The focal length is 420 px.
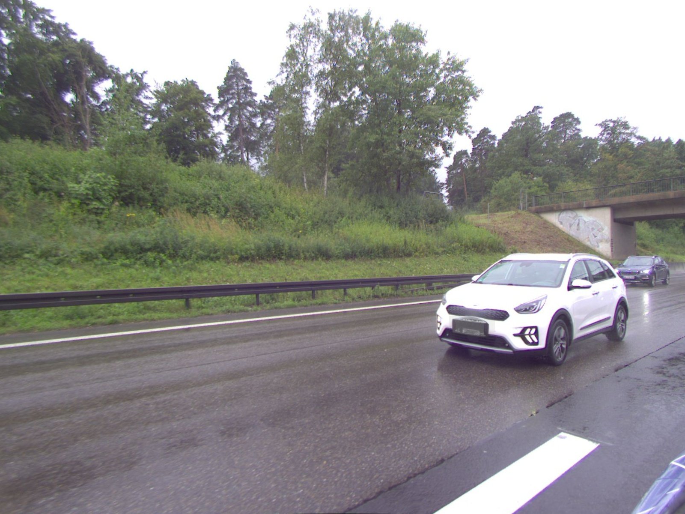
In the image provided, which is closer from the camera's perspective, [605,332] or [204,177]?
[605,332]

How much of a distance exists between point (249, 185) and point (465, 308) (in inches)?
554

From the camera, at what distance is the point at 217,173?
799 inches

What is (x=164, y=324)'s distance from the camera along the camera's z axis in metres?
9.41

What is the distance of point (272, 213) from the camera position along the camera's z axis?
19313 mm

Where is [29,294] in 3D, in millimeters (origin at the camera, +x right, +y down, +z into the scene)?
(-6298, 731, 8584)

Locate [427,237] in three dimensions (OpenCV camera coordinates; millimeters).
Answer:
(4381, -941, 21963)

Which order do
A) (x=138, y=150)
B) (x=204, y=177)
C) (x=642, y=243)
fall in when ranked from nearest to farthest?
(x=138, y=150) → (x=204, y=177) → (x=642, y=243)

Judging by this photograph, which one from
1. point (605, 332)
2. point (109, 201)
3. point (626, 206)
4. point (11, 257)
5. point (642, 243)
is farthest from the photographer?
point (642, 243)

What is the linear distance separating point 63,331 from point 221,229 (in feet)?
23.3

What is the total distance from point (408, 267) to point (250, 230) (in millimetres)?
7284

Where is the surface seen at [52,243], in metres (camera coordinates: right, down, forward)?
(-7.84, -0.34, 11.48)

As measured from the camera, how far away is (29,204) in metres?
13.3

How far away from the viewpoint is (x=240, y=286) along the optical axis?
1161cm

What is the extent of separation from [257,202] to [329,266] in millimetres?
4840

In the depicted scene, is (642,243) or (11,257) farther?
(642,243)

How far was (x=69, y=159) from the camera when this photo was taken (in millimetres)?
16574

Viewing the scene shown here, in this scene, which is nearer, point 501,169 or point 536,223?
point 536,223

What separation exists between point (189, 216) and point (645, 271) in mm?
22251

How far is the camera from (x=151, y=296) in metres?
10.1

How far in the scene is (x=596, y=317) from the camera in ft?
22.2

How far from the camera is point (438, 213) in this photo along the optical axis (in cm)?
2627

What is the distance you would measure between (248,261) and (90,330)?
658 cm
